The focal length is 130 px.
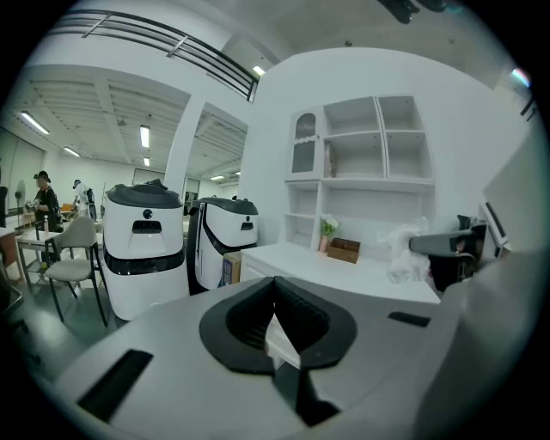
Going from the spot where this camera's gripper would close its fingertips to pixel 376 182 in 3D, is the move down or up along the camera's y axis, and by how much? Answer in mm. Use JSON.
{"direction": "up", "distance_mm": 258}

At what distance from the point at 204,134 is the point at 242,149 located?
107.6 cm

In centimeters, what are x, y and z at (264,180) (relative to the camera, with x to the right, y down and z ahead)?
(-11.2, -43.9, 149.9)

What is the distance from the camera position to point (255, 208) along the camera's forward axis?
131.4cm

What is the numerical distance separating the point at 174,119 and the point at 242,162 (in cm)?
178.9

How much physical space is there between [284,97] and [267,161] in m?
0.96

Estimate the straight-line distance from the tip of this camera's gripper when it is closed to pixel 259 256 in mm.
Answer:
606

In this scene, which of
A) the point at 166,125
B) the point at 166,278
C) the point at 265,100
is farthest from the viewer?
the point at 166,125

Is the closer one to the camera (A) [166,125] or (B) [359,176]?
(B) [359,176]

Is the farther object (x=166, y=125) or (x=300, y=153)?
(x=166, y=125)

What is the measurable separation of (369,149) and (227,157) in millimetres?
3909

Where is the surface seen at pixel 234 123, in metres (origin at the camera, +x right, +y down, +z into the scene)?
(-0.630, -1.499, 1.759)

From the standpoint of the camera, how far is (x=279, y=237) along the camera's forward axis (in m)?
1.03

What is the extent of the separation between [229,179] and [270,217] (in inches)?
163.41

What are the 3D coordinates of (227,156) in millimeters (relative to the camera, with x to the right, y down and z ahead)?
(-1428, -1857, 3662)

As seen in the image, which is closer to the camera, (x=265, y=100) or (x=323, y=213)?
(x=323, y=213)

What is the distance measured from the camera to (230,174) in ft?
15.43

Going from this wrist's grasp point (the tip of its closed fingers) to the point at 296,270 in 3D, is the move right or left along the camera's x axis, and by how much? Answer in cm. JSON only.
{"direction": "right", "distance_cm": 9.8}

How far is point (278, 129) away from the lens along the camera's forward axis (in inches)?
54.77

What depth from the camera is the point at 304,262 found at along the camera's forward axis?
2.213ft

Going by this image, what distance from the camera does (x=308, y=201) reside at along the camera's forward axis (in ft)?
3.67

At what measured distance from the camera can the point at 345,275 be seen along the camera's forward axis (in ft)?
1.75

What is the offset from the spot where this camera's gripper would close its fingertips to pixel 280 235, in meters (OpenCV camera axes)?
(0.047, 0.100, 0.923)

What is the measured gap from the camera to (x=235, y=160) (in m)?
3.92

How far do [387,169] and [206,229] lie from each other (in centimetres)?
137.2

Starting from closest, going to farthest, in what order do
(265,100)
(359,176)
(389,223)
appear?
(389,223) → (359,176) → (265,100)

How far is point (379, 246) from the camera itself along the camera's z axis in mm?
753
